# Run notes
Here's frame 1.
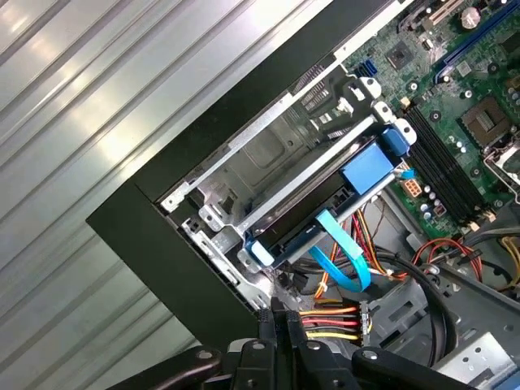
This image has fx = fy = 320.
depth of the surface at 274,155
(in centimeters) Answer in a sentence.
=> Relative to the camera, the surface at 274,155 sits at a depth of 34.8 centimetres.
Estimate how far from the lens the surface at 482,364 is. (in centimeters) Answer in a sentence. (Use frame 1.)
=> Along the camera's viewing axis, the surface at 482,364 is 20.9 centimetres out.
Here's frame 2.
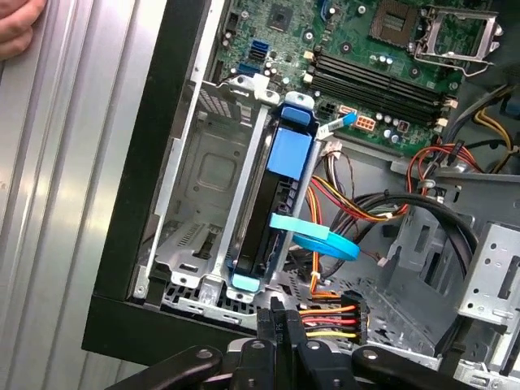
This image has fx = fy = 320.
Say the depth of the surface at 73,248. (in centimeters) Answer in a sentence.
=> The photo places the surface at 73,248 at a depth of 35.5 centimetres.
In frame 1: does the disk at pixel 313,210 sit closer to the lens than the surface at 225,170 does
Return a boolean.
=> true
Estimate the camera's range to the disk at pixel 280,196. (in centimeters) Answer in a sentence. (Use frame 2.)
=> The range from the camera to the disk at pixel 280,196 is 20.0 centimetres.
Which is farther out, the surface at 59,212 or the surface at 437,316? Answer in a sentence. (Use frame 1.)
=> Comparing the surface at 59,212 with the surface at 437,316, the object at greater depth is the surface at 59,212.
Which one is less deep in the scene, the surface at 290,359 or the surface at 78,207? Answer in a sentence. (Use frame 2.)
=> Between the surface at 290,359 and the surface at 78,207, the lens is nearest to the surface at 290,359.
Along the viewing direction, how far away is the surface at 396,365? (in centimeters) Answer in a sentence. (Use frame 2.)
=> The estimated depth of the surface at 396,365 from the camera is 10.0 centimetres.
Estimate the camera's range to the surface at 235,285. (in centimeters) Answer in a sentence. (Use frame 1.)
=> The estimated depth of the surface at 235,285 from the camera is 19.1 centimetres.
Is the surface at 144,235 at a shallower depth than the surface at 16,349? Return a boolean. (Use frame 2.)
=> true
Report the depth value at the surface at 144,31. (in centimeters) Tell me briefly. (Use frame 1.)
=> The camera depth at the surface at 144,31 is 33.2 centimetres.
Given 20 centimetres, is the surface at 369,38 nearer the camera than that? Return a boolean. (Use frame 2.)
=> false
